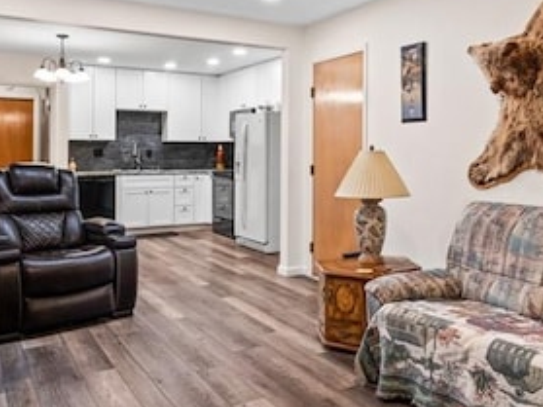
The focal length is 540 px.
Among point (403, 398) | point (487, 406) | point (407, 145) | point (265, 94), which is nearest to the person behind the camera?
point (487, 406)

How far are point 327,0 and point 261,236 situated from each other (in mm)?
3115

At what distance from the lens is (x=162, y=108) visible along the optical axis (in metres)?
8.12

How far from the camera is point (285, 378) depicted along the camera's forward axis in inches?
117

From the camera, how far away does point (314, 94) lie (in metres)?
5.07

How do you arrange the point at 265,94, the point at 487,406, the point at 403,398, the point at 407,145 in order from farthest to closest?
the point at 265,94 > the point at 407,145 > the point at 403,398 > the point at 487,406

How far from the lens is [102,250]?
4130 mm

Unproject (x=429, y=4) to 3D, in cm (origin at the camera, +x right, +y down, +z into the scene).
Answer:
(114, -143, 365)

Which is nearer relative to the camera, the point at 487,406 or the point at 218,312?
the point at 487,406

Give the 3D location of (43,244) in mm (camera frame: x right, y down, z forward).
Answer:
(-1649, 283, 4241)

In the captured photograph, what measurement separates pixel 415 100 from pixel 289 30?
72.7 inches

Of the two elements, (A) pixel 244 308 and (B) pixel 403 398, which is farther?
(A) pixel 244 308

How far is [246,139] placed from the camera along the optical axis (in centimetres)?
675

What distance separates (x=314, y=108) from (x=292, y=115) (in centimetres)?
25

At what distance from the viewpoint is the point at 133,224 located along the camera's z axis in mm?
7884

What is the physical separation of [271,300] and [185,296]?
74 cm

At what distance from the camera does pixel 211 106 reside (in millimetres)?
8447

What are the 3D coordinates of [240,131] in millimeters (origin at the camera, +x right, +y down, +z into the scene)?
(-359, -936, 6885)

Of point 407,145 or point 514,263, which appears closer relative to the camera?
point 514,263

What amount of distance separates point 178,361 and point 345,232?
1941mm

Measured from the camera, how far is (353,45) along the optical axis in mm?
4458

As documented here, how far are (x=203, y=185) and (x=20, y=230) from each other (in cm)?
424

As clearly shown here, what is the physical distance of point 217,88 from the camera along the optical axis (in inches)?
332
